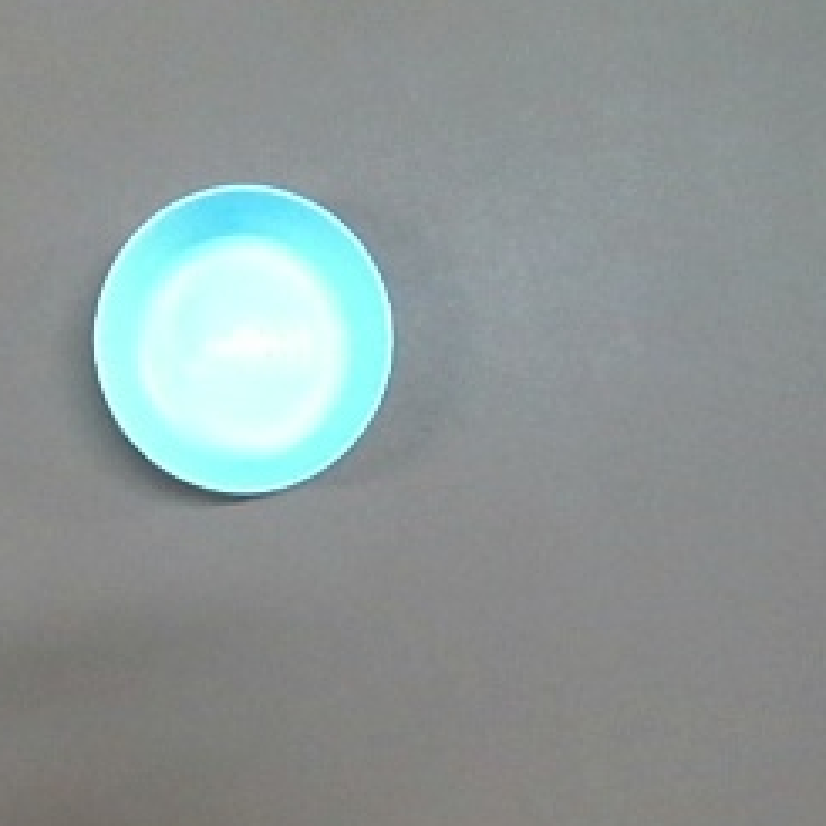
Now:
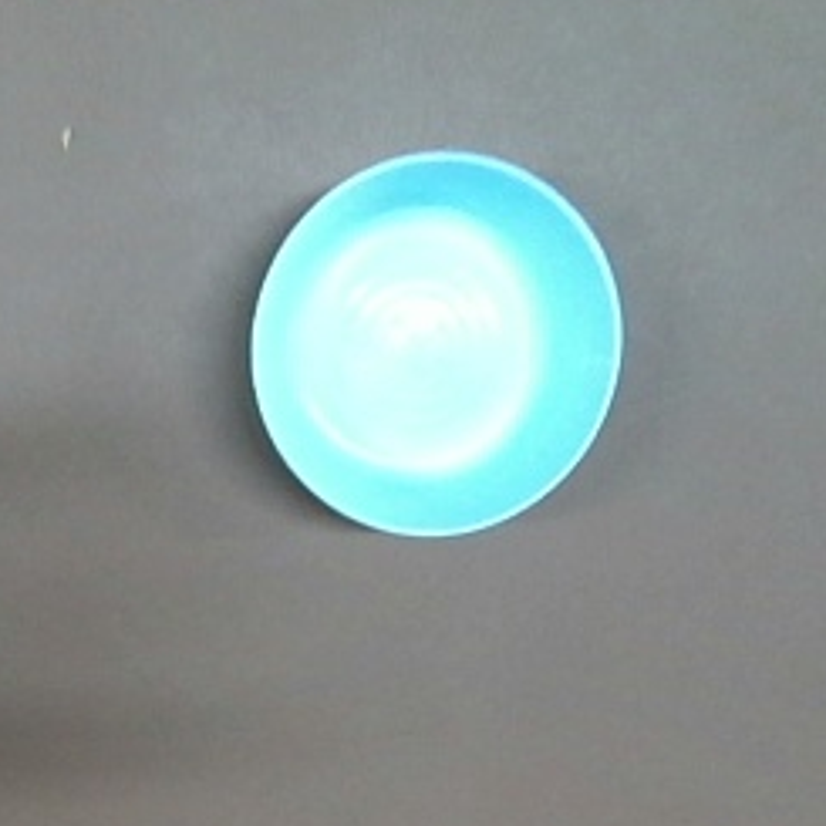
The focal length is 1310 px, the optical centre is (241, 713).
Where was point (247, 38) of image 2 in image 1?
[77, 120]
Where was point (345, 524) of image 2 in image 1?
[201, 494]
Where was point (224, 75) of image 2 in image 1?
[62, 151]
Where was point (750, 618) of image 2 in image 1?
[553, 549]
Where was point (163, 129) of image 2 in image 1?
[18, 197]
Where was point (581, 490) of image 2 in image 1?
[394, 454]
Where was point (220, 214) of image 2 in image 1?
[71, 259]
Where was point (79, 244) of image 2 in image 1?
out of view
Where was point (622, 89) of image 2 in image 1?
[381, 129]
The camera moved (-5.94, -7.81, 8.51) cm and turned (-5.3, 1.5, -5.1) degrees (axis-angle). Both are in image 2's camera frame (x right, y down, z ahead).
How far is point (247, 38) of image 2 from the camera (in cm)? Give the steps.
In image 1: (77, 120)
Lens distortion: small
Without the rotation = (77, 120) rotated by (5.3, -1.5, 5.1) degrees = (95, -50)
Parallax in x = 95 - 247 = -152 px
Pixels from centre = 95 - 241 = -146 px
Depth = (focal length * move right - pixels from centre * move ahead) / parallax = (1310 * (-5.94) - (-146) * 8.51) / (-152) = (-7781.4 - (-1242.46)) / (-152) = -6538.94 / (-152) = 43.0 cm
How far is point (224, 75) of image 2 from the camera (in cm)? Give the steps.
In image 1: (62, 151)
Lens distortion: small
Without the rotation = (62, 151) rotated by (5.3, -1.5, 5.1) degrees = (77, -17)
Parallax in x = 77 - 224 = -147 px
Pixels from centre = 77 - 241 = -164 px
Depth = (focal length * move right - pixels from centre * move ahead) / parallax = (1310 * (-5.94) - (-164) * 8.51) / (-147) = (-7781.4 - (-1395.64)) / (-147) = -6385.76 / (-147) = 43.4 cm
